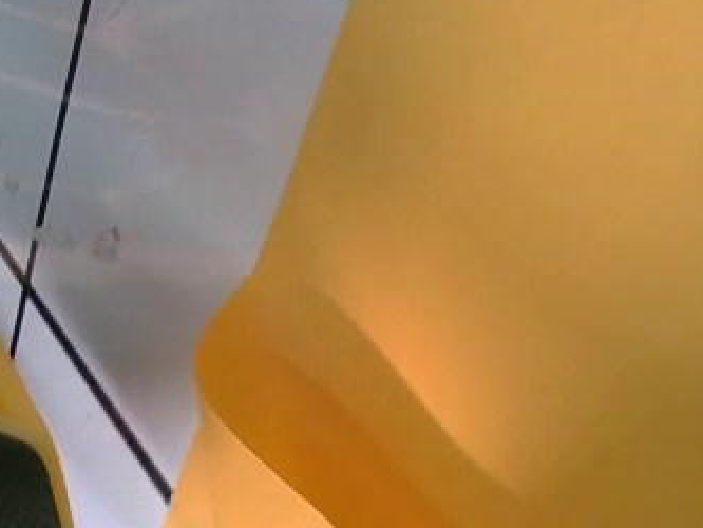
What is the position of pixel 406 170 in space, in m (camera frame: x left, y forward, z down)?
(-0.007, 0.116, -0.013)

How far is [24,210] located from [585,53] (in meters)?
0.164

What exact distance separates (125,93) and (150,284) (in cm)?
4.1

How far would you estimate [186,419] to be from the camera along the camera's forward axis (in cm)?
15.6

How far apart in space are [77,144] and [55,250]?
0.027 m

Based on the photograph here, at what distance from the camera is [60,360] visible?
0.199 meters

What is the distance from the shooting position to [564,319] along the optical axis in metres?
0.096

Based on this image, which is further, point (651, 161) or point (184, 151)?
point (184, 151)

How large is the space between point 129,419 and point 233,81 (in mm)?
73

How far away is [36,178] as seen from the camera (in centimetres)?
21.1

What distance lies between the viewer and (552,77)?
9.9cm

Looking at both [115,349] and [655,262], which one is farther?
[115,349]

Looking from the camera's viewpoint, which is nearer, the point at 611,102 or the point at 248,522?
the point at 611,102

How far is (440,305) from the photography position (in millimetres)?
110

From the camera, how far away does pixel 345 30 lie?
126 mm

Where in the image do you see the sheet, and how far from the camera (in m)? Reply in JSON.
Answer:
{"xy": [678, 216], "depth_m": 0.087}

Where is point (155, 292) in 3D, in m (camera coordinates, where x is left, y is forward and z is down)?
(0.039, 0.166, 0.006)

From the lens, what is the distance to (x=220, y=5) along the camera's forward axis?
151 millimetres
